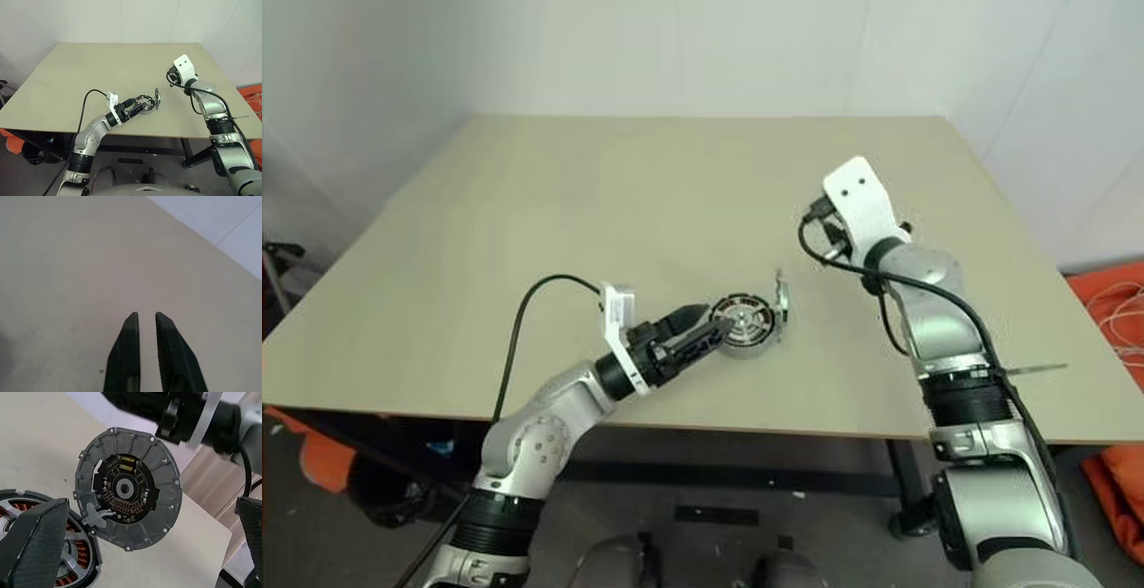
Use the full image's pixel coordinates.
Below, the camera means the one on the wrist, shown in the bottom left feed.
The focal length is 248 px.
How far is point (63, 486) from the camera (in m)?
0.300
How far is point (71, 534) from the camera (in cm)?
18.3
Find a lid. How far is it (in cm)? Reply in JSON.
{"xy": [129, 488], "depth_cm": 17.5}
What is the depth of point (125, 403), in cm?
24.6
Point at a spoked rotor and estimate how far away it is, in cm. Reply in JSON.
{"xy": [4, 524], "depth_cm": 16.9}
